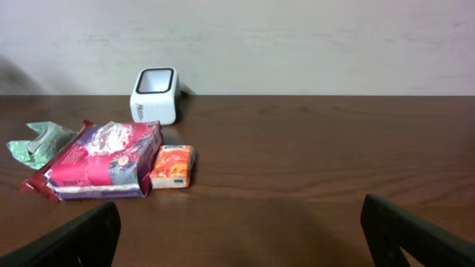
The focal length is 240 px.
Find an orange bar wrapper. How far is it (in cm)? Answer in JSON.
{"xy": [171, 173], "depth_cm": 32.3}
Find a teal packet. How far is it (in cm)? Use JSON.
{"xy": [33, 152], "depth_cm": 35.9}
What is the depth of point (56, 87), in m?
0.646
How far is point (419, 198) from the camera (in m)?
0.307
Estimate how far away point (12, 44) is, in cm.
59.2
